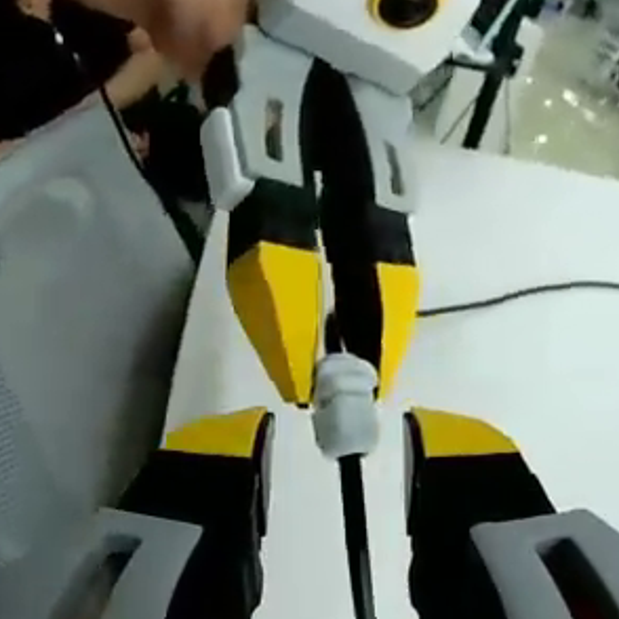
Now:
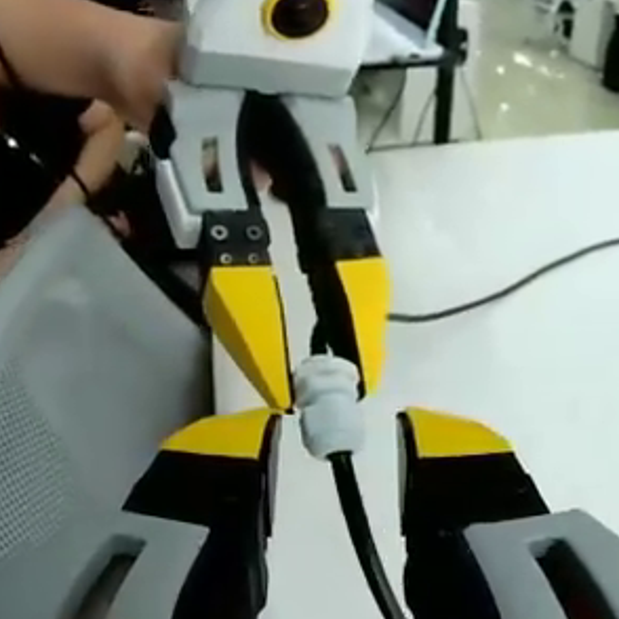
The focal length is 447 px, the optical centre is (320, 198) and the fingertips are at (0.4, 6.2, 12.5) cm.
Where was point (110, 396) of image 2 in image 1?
[85, 300]
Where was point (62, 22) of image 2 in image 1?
out of view
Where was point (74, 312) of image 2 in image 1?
[72, 215]
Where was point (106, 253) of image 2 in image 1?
[117, 165]
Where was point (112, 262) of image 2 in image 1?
[122, 176]
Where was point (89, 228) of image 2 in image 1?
[104, 135]
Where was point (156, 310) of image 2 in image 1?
[155, 232]
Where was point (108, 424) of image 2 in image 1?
[78, 330]
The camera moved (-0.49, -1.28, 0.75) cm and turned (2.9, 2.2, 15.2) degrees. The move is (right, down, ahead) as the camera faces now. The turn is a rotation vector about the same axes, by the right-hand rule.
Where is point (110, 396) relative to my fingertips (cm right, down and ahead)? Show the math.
Match in image 1: (85, 300)
Lens distortion: too large to triangulate
Depth ≈ 26.8 cm
Right of the camera ≈ -14.9 cm
Down from the camera ≈ 14.0 cm
From the fingertips = (right, down, depth) − fingertips = (-14.9, 14.0, 26.8) − (0.4, 6.2, 12.5) = (-15.3, 7.8, 14.3) cm
Between the fingers? no
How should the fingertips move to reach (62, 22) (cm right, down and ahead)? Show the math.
Match in image 1: out of view, so can't triangulate
Depth ≈ 21.8 cm
Right of the camera ≈ -15.4 cm
Down from the camera ≈ -10.5 cm
From the fingertips = (right, down, depth) − fingertips = (-15.4, -10.5, 21.8) − (0.4, 6.2, 12.5) = (-15.8, -16.7, 9.3) cm
Between the fingers? no
